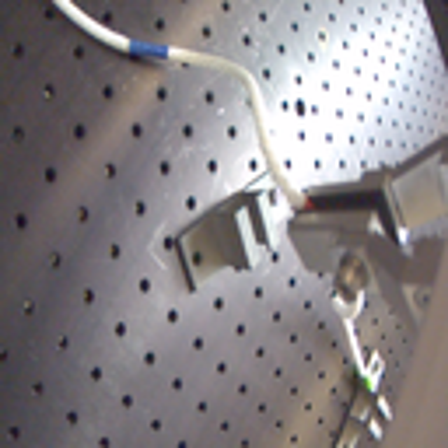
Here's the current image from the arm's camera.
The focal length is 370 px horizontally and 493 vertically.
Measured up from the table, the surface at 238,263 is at 1.7 centimeters.
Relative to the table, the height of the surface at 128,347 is 0.0 centimeters.
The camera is 20.4 centimeters above the table.
